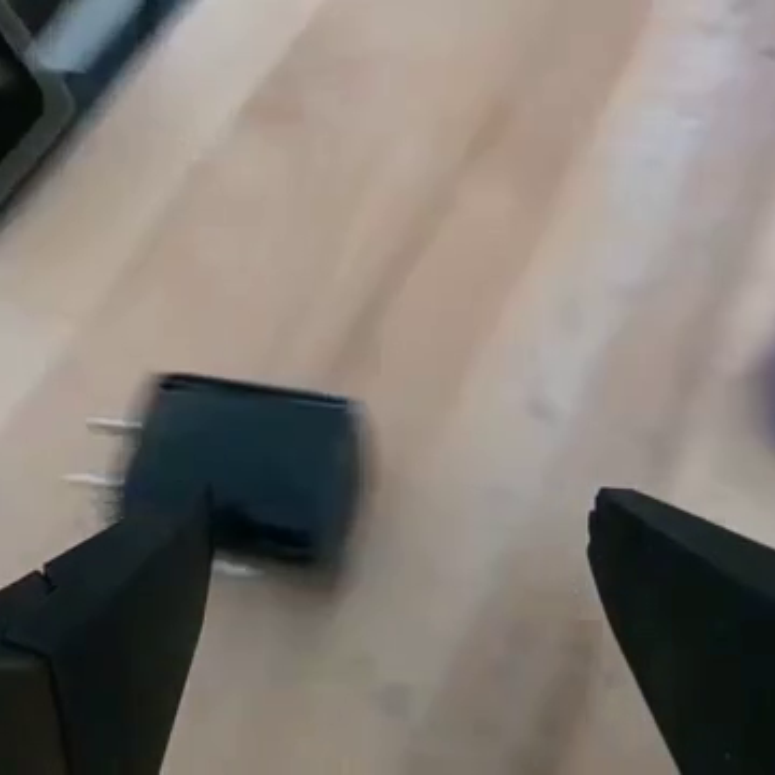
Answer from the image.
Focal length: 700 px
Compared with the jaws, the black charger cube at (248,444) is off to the left.
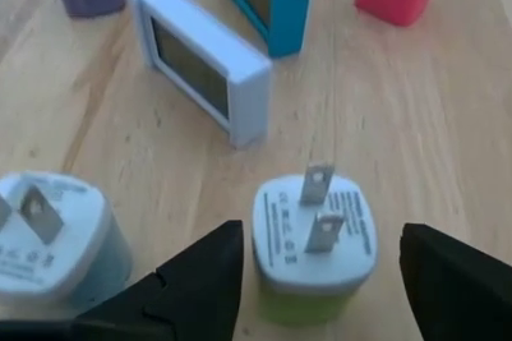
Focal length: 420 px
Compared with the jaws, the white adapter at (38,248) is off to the left.
